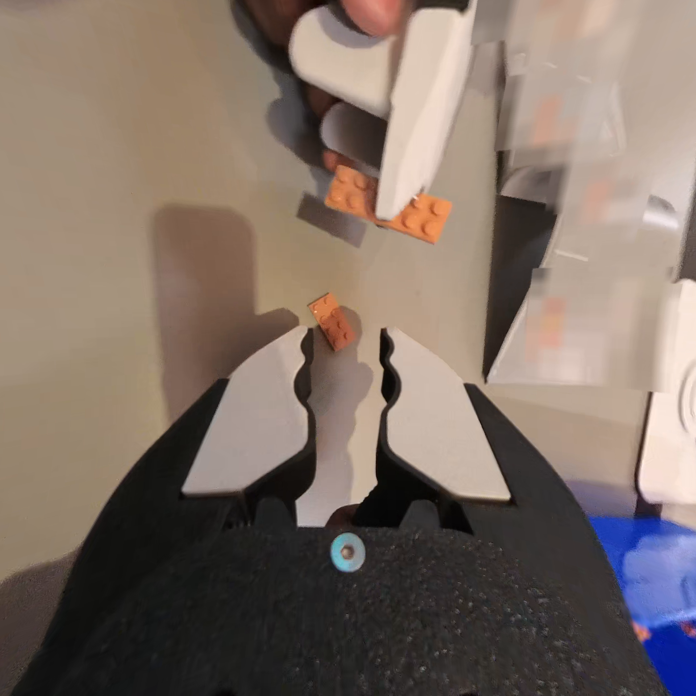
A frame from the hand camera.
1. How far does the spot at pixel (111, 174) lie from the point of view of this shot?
13.9 centimeters.
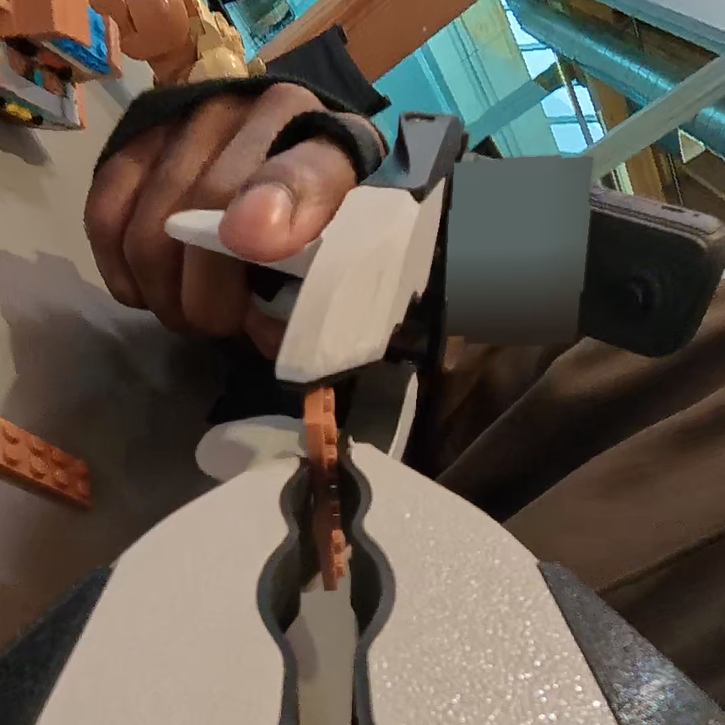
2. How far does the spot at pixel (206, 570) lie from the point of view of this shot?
8.9 centimeters.
